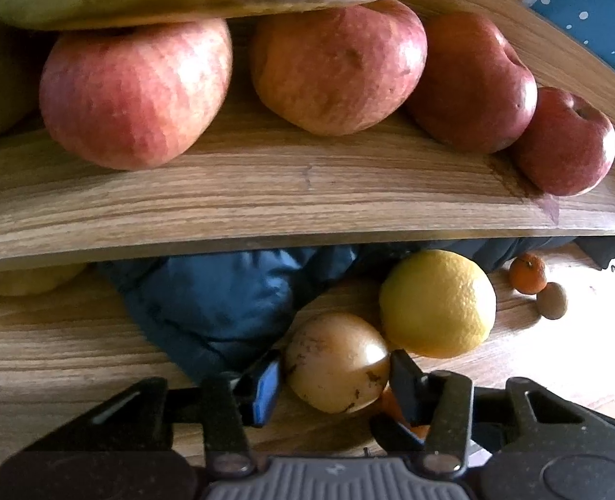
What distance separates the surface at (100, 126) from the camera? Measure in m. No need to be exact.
0.08 meters
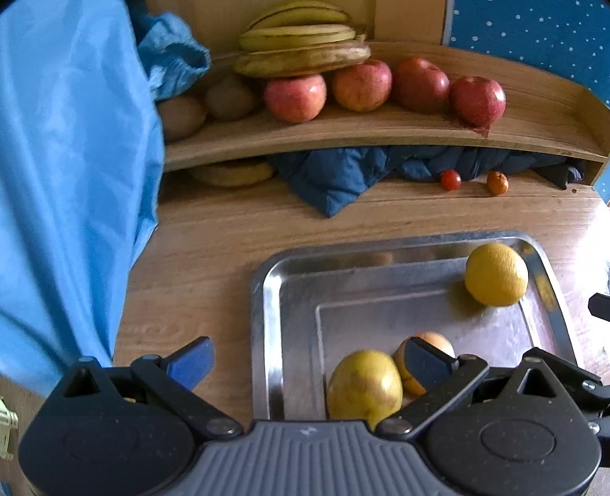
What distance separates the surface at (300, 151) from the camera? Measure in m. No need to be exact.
0.30 meters
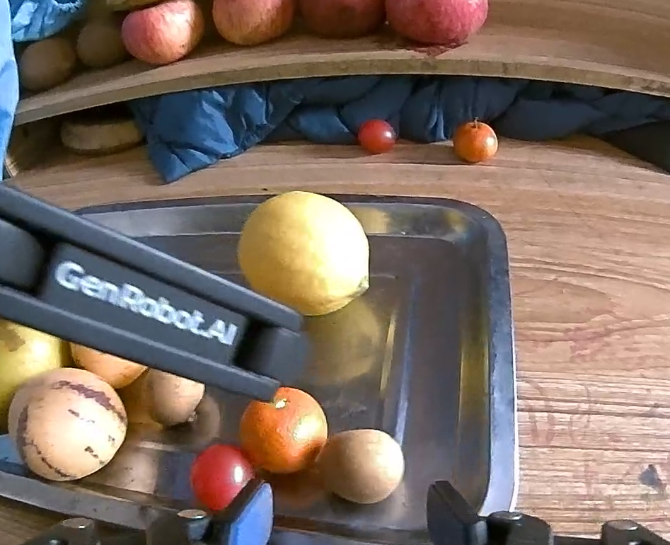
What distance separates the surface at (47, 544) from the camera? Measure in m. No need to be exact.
0.07 meters
